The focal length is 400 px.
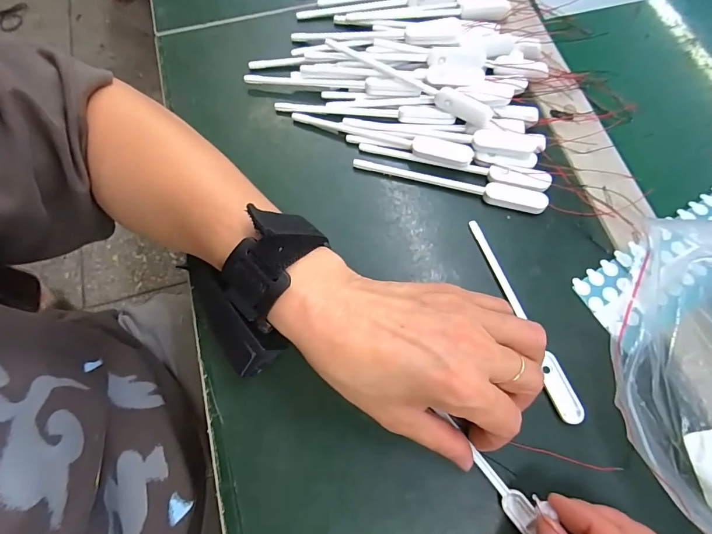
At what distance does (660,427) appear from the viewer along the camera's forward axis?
0.799 ft

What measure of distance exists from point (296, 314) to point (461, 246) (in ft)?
0.469

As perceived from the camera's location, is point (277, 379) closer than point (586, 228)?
Yes

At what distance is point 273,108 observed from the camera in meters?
0.331

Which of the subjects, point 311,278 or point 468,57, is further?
point 468,57

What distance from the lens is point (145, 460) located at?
32.1 cm

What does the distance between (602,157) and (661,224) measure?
66mm

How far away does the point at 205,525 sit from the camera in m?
0.375

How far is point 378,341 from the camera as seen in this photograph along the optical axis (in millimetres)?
198

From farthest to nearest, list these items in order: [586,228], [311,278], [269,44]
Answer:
[269,44] > [586,228] > [311,278]

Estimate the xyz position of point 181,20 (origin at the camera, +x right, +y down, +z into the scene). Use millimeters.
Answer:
(-159, -224, 365)

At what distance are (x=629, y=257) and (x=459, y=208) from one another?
0.124 meters

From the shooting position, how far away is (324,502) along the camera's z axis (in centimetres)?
23.8

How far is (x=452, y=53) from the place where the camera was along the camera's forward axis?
1.040ft

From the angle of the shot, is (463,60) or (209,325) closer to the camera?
(209,325)

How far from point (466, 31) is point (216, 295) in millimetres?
284

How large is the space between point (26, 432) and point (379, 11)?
39.6cm

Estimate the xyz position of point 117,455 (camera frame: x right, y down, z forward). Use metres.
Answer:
(-0.185, 0.146, 0.312)

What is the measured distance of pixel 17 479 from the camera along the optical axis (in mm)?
192

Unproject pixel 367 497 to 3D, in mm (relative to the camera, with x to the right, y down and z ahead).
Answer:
(7, 137, 239)

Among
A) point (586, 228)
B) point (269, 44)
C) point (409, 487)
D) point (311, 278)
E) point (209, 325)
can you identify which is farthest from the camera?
point (269, 44)

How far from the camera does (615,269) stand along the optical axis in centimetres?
28.4

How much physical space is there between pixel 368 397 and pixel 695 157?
0.326 meters
